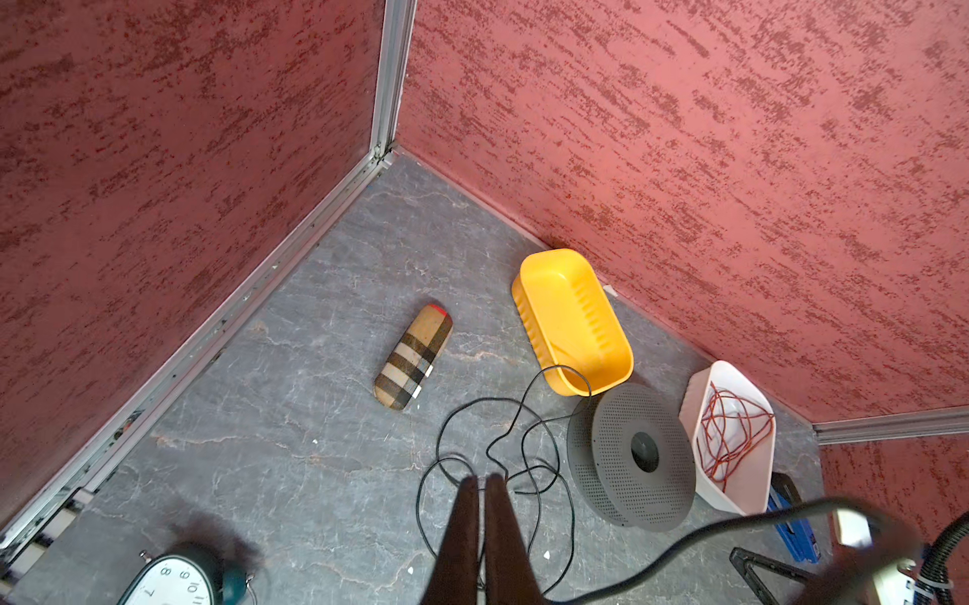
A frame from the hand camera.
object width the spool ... 0.202 m
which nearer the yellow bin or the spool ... the spool
